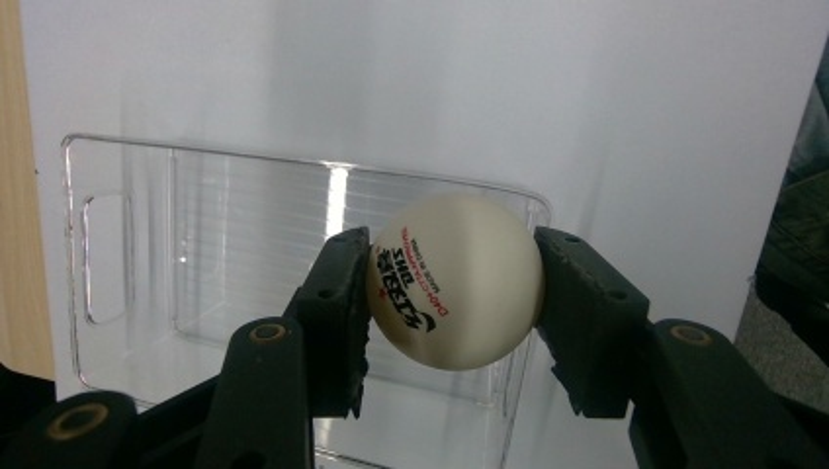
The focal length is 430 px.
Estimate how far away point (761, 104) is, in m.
0.231
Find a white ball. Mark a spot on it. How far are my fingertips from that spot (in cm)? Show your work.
Where the fingertips would meet: pixel (450, 262), depth: about 11.4 cm
White ball: pixel (456, 276), depth: about 7.5 cm
Ahead = object depth - fingertip depth = 7.5 - 11.4 = -3.9 cm
Right of the fingertips: about -0.2 cm
Down from the fingertips: about 0.0 cm
Total distance = sqrt(ahead^2 + right^2 + down^2) = sqrt((-3.9)^2 + (-0.2)^2 + 0.0^2) = 3.9 cm
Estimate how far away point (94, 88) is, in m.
0.309
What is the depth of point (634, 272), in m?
0.264
